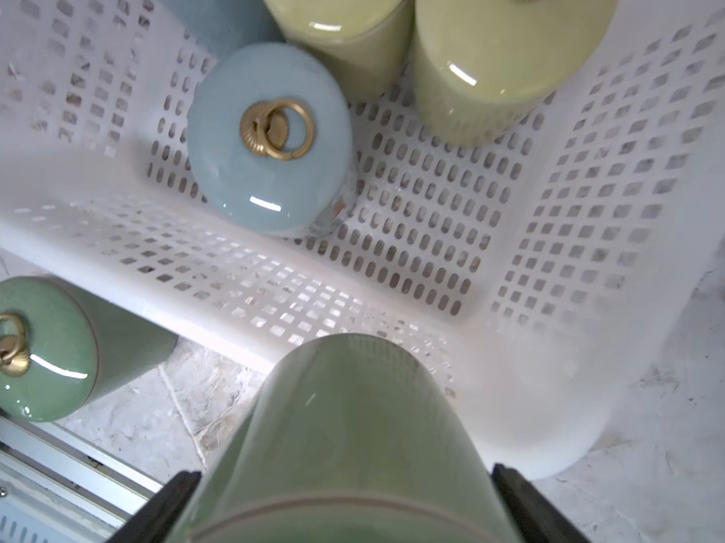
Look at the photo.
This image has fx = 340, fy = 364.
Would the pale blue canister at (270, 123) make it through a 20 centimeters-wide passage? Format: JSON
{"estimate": true}
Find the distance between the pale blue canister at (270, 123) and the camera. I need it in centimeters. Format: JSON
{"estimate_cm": 14.7}
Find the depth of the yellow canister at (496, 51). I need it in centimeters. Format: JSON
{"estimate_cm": 13.6}
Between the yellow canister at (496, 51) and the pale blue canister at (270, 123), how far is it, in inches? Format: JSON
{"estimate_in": 3.8}
